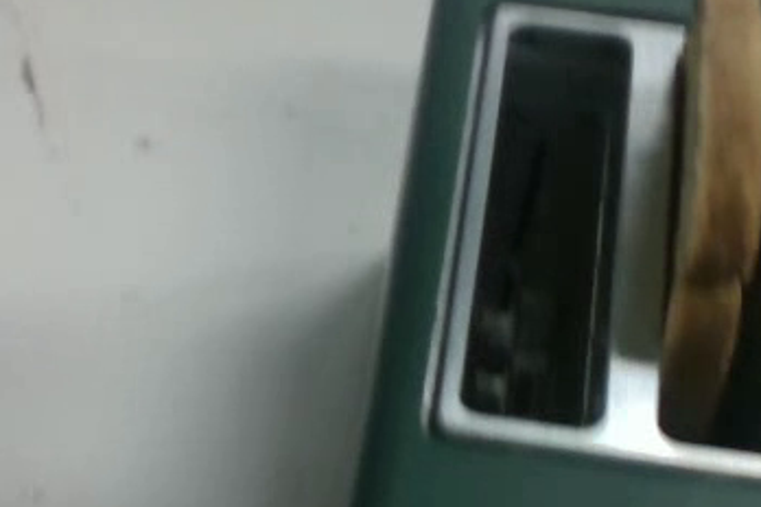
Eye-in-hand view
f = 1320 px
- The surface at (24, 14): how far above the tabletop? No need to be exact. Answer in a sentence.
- Relative to the tabletop, the height of the surface at (24, 14) is 0 centimetres.
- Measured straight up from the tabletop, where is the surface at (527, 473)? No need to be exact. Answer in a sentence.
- Relative to the tabletop, the height of the surface at (527, 473) is 16 centimetres.
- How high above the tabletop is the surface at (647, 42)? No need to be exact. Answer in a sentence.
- The surface at (647, 42) is 16 centimetres above the tabletop.
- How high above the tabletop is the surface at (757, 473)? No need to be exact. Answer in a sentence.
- The surface at (757, 473) is 16 centimetres above the tabletop.
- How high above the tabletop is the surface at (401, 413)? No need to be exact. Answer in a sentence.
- Relative to the tabletop, the height of the surface at (401, 413) is 16 centimetres.
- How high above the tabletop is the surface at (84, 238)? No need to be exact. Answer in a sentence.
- The surface at (84, 238) is 0 centimetres above the tabletop.
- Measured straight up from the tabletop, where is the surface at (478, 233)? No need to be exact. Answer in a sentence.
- The surface at (478, 233) is 16 centimetres above the tabletop.
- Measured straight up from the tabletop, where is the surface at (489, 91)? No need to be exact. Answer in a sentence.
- Relative to the tabletop, the height of the surface at (489, 91) is 16 centimetres.
